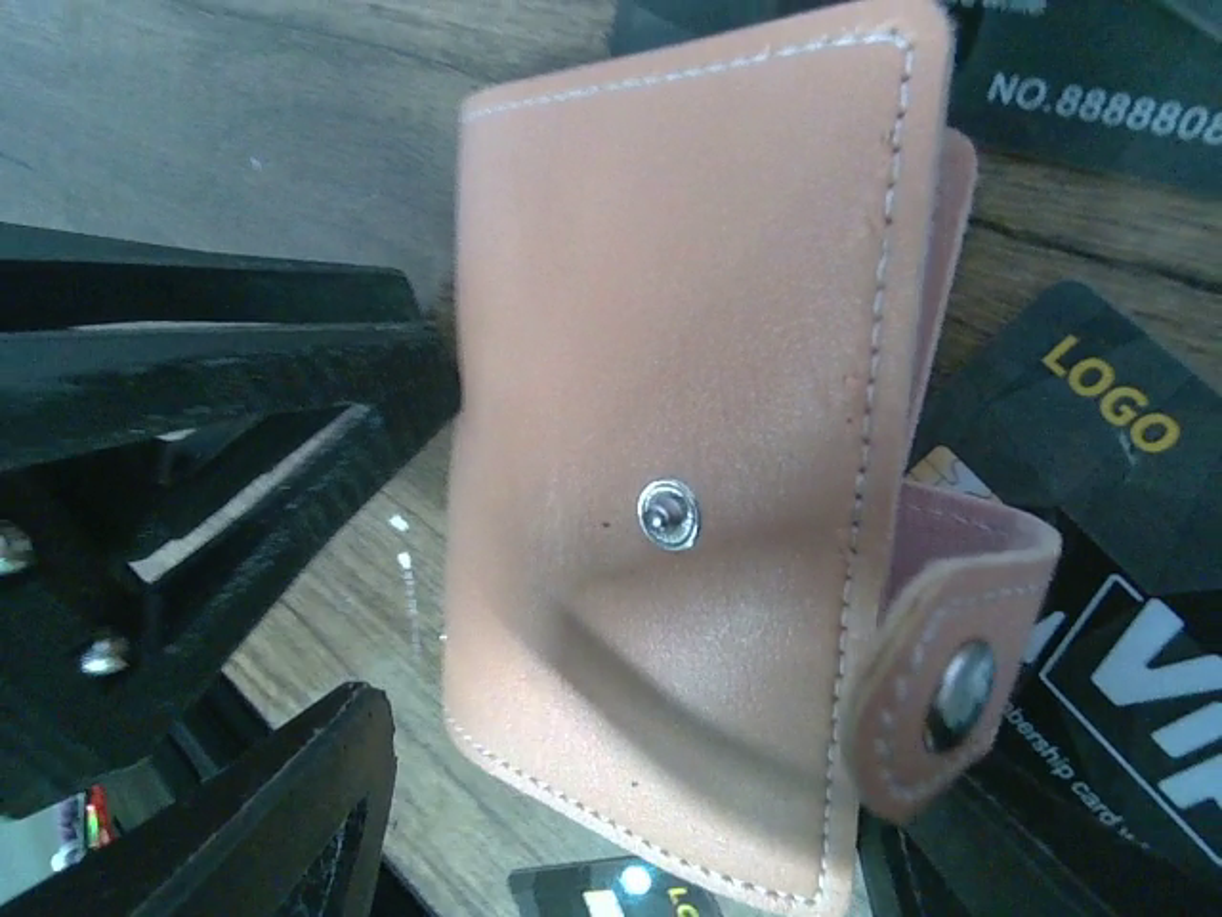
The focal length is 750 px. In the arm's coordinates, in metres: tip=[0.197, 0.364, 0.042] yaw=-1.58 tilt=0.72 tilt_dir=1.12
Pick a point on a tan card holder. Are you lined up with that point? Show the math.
Tan card holder: pixel (722, 635)
Spot straight below the gripper: (641, 713)
Offset right in the image ≈ 0.012 m
Offset up in the image ≈ 0.015 m
Image right, in the arm's axes = (cos(yaw), sin(yaw)) = (cos(-1.58), sin(-1.58)) = (-0.009, -1.000)
Image up, in the arm's axes = (-sin(yaw), cos(yaw)) = (1.000, -0.009)
Move = offset right · image right + offset up · image up = 0.012 · (-0.009, -1.000) + 0.015 · (1.000, -0.009) = (0.015, -0.012) m
Target = tip + move = (0.197, 0.364) + (0.015, -0.012) = (0.212, 0.352) m
Length of the move = √(0.015² + (-0.012)²) = 0.019 m
Lined up (within 0.02 m)? 0.019 < 0.02, so yes
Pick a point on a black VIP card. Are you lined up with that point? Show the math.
Black VIP card: pixel (625, 887)
Spot straight below the gripper: (641, 713)
Offset right in the image ≈ -0.021 m
Offset up in the image ≈ -0.051 m
Image right, in the arm's axes = (cos(yaw), sin(yaw)) = (cos(-1.58), sin(-1.58)) = (-0.009, -1.000)
Image up, in the arm's axes = (-sin(yaw), cos(yaw)) = (1.000, -0.009)
Move = offset right · image right + offset up · image up = -0.021 · (-0.009, -1.000) + (-0.051) · (1.000, -0.009) = (-0.051, 0.021) m
Target = tip + move = (0.197, 0.364) + (-0.051, 0.021) = (0.146, 0.385) m
Length of the move = √((-0.051)² + 0.021²) = 0.055 m
Lined up (within 0.02 m)? 0.055 ≥ 0.02, so no
